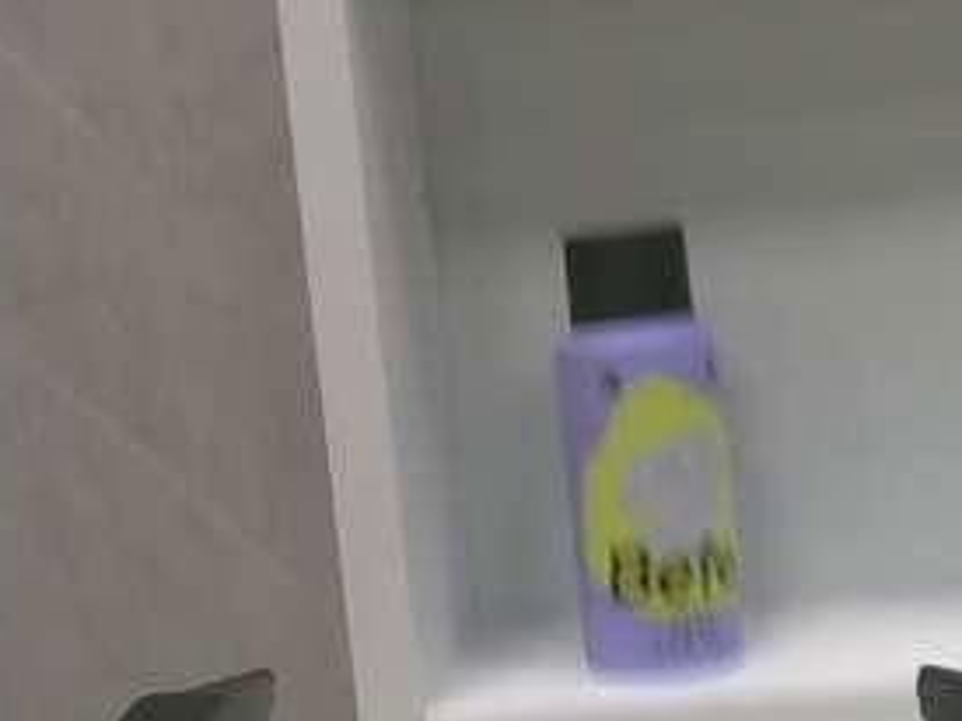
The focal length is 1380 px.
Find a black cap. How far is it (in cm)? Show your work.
Position in the image: (627, 274)
Opposite edges: (567, 281), (689, 268)
Size in the image = √((689 - 567)² + (281 - 268)²) = 123 px
True size ≈ 3.5 cm
Depth = focal length × true size / size in the image = 1380 × 3.5 / 123 = 39.3 cm
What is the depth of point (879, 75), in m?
0.45
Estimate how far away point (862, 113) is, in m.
0.45
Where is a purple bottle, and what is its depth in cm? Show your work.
Position in the image: (641, 414)
Opposite edges: (624, 231), (670, 670)
Size in the image = √((670 - 624)² + (670 - 231)²) = 441 px
True size ≈ 12.4 cm
Depth = focal length × true size / size in the image = 1380 × 12.4 / 441 = 38.8 cm
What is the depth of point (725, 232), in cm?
45.5
